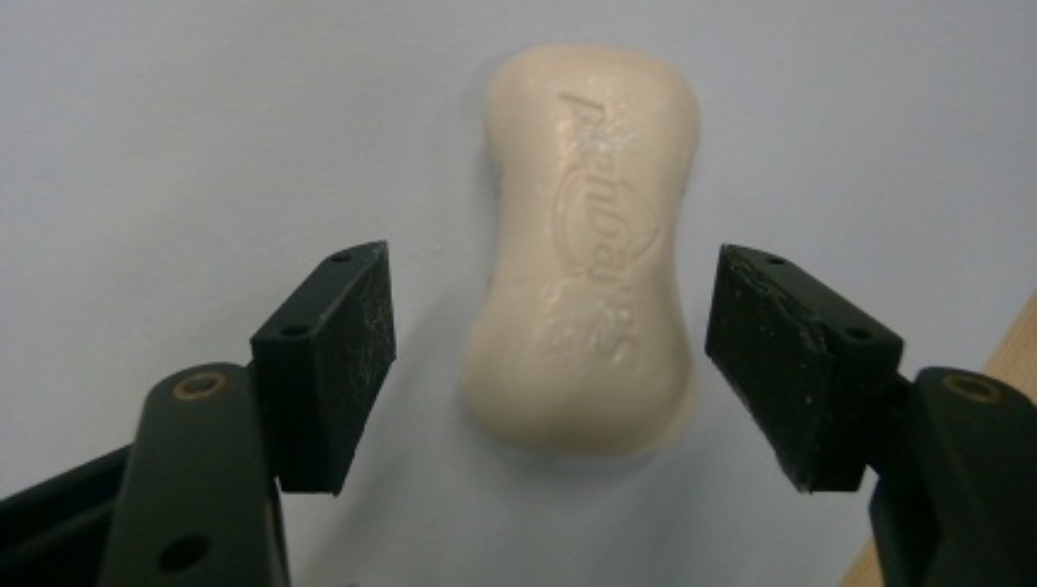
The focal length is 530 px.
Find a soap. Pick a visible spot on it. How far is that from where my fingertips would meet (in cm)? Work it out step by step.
Where the fingertips would meet: at (542, 270), depth ~ 10.8 cm
Soap: at (578, 353), depth ~ 10.5 cm
Forward = object depth - fingertip depth = 10.5 - 10.8 = -0.3 cm
Right of the fingertips ~ 0.7 cm
Down from the fingertips ~ 1.6 cm
Distance = sqrt(forward**2 + right**2 + down**2) = sqrt((-0.3)**2 + 0.7**2 + 1.6**2) = 1.8 cm
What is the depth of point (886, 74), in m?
0.158
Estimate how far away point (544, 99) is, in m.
0.115
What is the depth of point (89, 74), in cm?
13.9
